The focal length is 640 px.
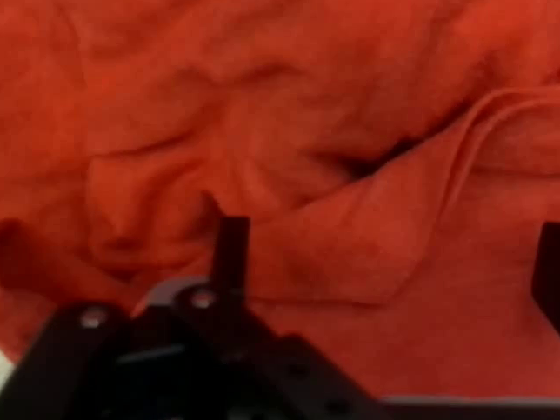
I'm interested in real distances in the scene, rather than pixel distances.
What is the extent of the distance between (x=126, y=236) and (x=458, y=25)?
11.2 cm

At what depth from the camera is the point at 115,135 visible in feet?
0.616

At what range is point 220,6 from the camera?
0.527ft

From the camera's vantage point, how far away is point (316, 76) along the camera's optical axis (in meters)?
0.157

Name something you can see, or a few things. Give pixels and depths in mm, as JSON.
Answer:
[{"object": "cloth", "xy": [335, 2], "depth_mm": 151}]

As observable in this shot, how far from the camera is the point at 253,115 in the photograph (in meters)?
0.168

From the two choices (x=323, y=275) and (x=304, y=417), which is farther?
(x=323, y=275)

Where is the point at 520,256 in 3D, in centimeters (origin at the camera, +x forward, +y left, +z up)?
(17.3, -6.5, -1.2)

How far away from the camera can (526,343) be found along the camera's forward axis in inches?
7.09

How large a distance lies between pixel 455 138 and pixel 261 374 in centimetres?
9.0

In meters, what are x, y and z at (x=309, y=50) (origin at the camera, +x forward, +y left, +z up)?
(0.155, -0.007, 0.039)

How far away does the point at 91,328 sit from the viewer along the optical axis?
107 millimetres

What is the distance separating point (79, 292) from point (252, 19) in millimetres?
84

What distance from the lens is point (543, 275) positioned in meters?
0.163

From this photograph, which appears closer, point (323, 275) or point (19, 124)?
point (323, 275)

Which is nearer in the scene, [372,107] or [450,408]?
[450,408]

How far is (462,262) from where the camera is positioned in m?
0.174

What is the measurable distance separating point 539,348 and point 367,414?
0.116m
